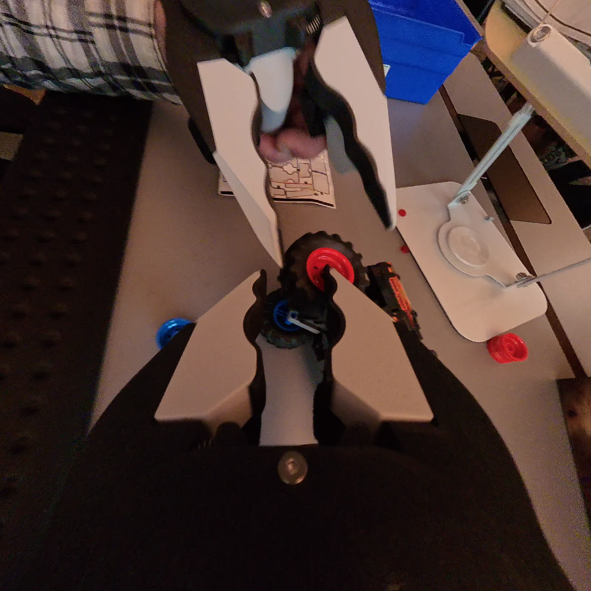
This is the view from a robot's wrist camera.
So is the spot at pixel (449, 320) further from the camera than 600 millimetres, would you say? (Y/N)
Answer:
N
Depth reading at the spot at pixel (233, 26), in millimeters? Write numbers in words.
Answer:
one hundred fifteen millimetres
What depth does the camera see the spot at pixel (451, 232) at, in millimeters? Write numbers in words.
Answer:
three hundred thirty millimetres
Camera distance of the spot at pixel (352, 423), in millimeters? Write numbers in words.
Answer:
seventy-one millimetres
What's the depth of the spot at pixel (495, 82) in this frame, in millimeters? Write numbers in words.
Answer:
one thousand nine hundred twenty-six millimetres
